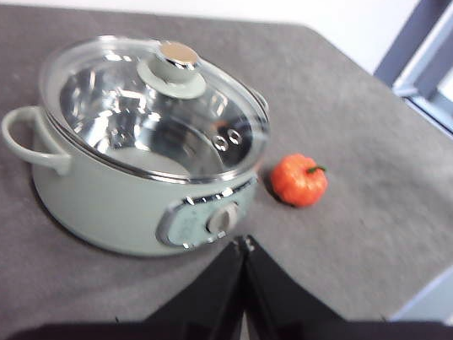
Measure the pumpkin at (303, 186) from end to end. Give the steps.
Real size ≈ 8.2 cm
Opposite edges: (276, 163), (319, 199)
Size in pixels = √((319 − 276)² + (199 − 163)²) = 56 px
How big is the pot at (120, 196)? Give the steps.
Real size ≈ 23.3 cm
Opposite edges: (38, 83), (244, 212)
Size in pixels = √((244 − 38)² + (212 − 83)²) = 243 px
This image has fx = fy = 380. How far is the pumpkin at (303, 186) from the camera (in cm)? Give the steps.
Depth = focal length × real size / size in pixels = 380 × 8.2 / 56 = 55.6 cm
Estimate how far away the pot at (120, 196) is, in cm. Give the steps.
Depth = focal length × real size / size in pixels = 380 × 23.3 / 243 = 36.4 cm
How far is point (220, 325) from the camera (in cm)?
8.5
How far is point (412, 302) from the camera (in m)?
0.513
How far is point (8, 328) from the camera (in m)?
0.328
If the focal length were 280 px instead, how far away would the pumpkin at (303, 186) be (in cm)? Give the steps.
Depth = focal length × real size / size in pixels = 280 × 8.2 / 56 = 41.0 cm
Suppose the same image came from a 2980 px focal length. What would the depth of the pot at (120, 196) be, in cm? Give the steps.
Depth = focal length × real size / size in pixels = 2980 × 23.3 / 243 = 285.7 cm
